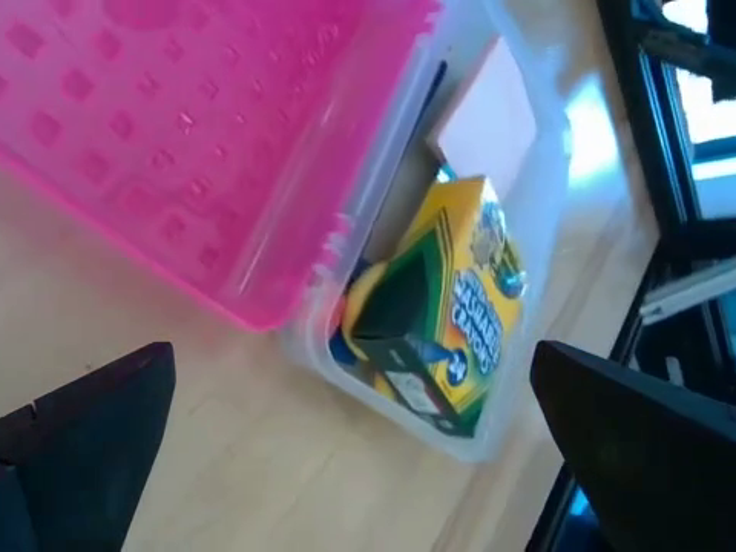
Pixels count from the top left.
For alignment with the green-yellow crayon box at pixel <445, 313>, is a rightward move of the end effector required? Yes.
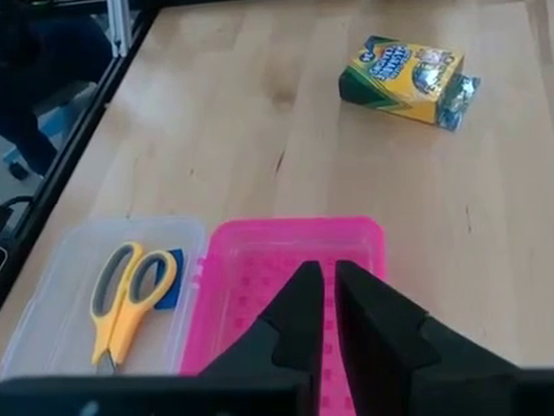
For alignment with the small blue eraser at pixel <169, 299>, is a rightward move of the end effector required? No.
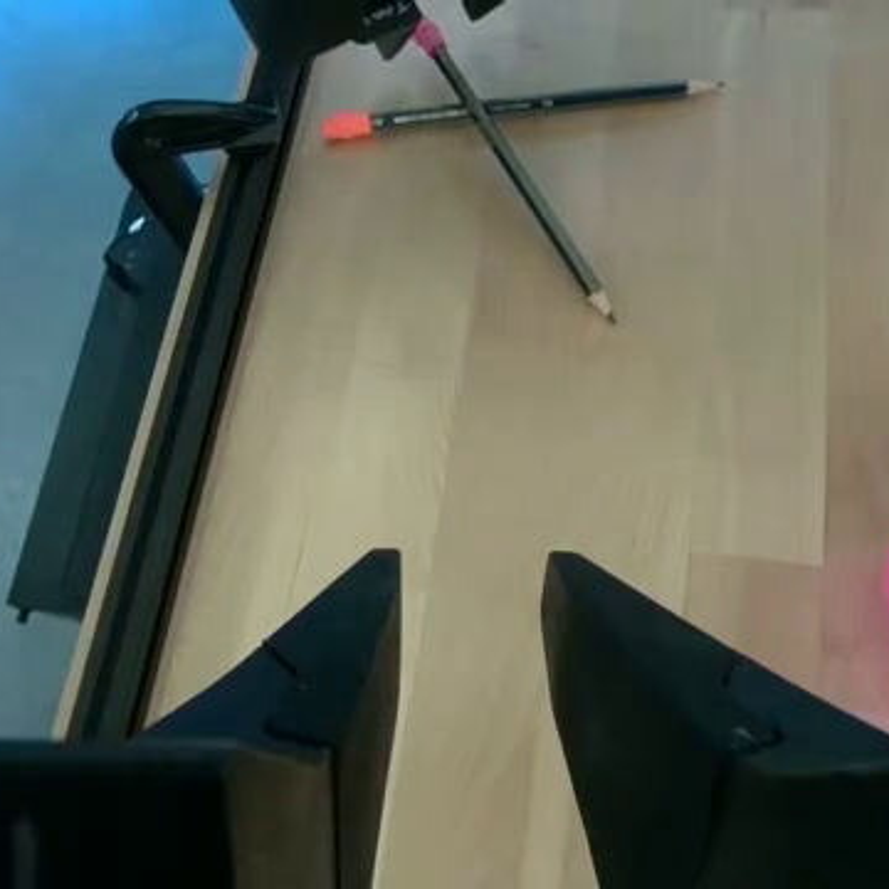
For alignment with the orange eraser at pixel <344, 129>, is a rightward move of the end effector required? No.
